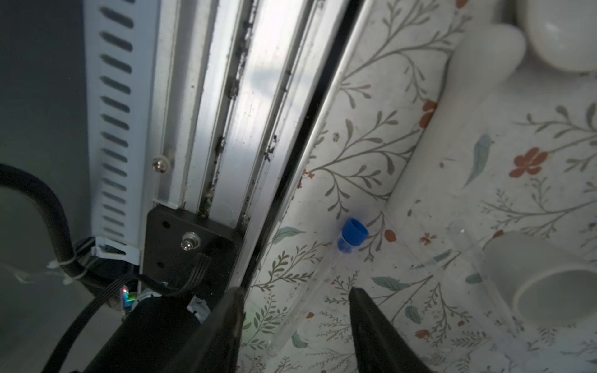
What's the z-distance of the white pestle at (481, 61) from the camera, in m? Just the number.
0.090

How far apart, point to point, are the aluminium rail at (246, 96) and the rail-side tube at (318, 287), in m? Just the number.
0.143

What depth would a depth sensor at the camera report for the point at (302, 297), in m? Just the number.
0.174

State how much farther from the camera the rail-side tube at (318, 287) is than the aluminium rail at (246, 96). I need it in m. Just the number.
0.048

